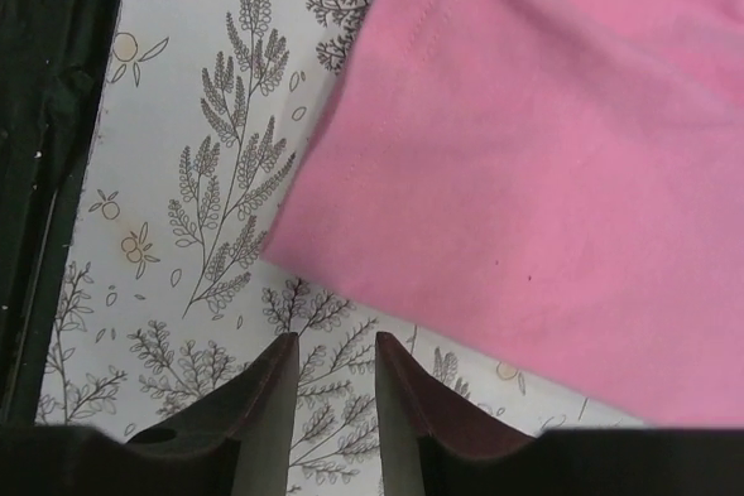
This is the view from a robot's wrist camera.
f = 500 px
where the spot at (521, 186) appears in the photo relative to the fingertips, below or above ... above
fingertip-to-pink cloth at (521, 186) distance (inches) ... 3.4
